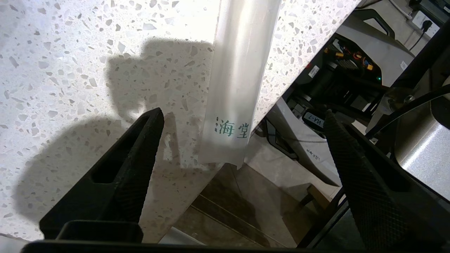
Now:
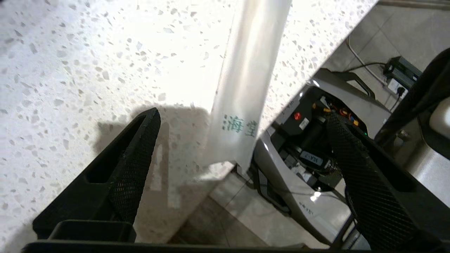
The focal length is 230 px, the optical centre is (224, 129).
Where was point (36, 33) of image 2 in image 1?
[12, 45]
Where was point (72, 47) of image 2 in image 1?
[52, 56]
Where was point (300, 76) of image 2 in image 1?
[297, 62]
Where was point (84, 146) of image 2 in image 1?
[86, 151]
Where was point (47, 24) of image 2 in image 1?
[20, 33]
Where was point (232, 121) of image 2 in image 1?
[224, 125]
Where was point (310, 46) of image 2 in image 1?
[310, 27]
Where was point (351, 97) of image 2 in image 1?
[367, 39]
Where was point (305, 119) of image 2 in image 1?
[315, 67]
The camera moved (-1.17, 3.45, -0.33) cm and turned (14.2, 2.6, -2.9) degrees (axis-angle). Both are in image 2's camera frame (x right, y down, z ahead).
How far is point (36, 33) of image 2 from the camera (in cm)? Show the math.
Same point in image 1: (12, 45)
Lens distortion: small
Without the rotation = (12, 45) rotated by (-14.2, -2.6, 2.9) degrees = (9, 93)
Disparity in y = 93 - 33 = 60 px
Pixels from centre = 93 - 129 = -36 px
Depth = (focal length · move down - pixels from centre · move ahead) / disparity = (230 · 3.45 - (-36) · (-0.33)) / 60 = (793.5 - 11.88) / 60 = 781.62 / 60 = 13.0 cm
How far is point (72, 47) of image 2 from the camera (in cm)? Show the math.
Same point in image 1: (52, 56)
Lens distortion: small
Without the rotation = (52, 56) rotated by (-14.2, -2.6, 2.9) degrees = (47, 105)
Disparity in y = 105 - 47 = 58 px
Pixels from centre = 105 - 129 = -24 px
Depth = (focal length · move down - pixels from centre · move ahead) / disparity = (230 · 3.45 - (-24) · (-0.33)) / 58 = (793.5 - 7.92) / 58 = 785.58 / 58 = 13.5 cm
